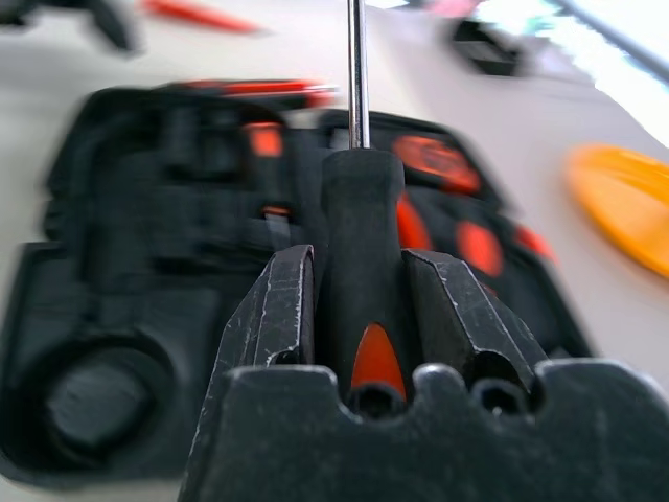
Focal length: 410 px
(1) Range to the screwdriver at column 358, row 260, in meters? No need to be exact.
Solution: It's 0.10 m away.
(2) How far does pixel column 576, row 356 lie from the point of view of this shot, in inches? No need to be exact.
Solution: The camera is 9 in from pixel column 576, row 356.
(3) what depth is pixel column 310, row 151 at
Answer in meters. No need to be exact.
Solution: The camera is 0.29 m from pixel column 310, row 151.
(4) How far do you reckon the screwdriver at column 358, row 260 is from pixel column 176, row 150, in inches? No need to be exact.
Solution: Just about 8 in.
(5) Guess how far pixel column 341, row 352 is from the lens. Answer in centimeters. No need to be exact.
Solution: Roughly 8 cm from the viewpoint.
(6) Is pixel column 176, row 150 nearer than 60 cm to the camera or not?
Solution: yes
